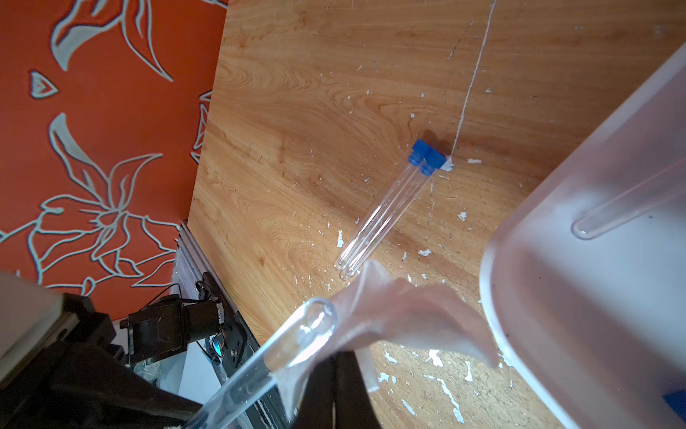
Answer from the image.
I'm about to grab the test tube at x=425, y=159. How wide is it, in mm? About 29 millimetres, judging by the image.
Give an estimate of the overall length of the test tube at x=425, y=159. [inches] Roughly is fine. Approximately 6 inches.
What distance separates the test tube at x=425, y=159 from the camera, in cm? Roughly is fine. It's roughly 21 centimetres from the lens.
